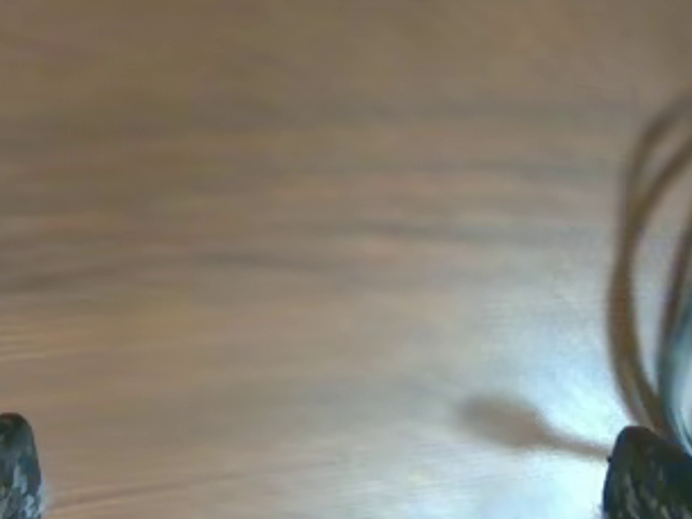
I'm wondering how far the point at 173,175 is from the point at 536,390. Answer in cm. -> 14.4
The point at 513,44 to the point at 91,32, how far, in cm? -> 13.0
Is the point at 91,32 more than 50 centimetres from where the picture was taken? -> No.
